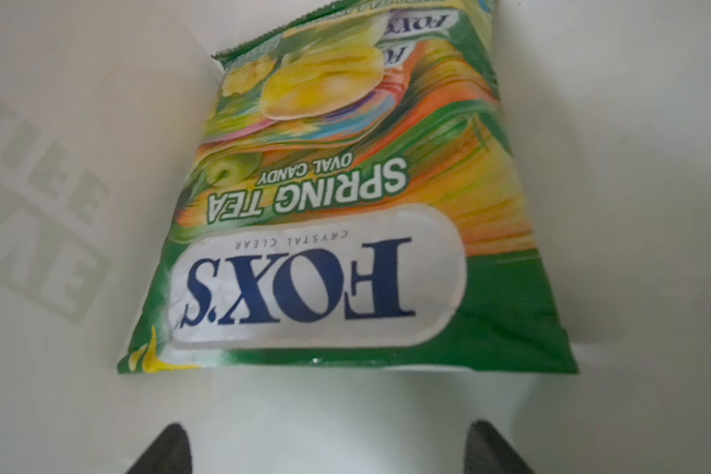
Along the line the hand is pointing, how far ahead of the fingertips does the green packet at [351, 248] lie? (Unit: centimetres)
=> 5
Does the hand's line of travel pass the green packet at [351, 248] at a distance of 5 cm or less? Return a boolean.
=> true
